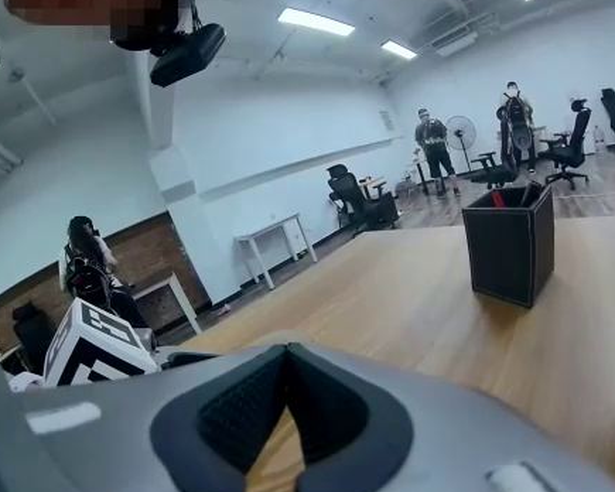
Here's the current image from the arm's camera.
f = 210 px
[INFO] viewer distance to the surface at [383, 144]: 482 centimeters
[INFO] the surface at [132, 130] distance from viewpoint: 198 centimeters
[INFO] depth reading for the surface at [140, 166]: 208 centimeters
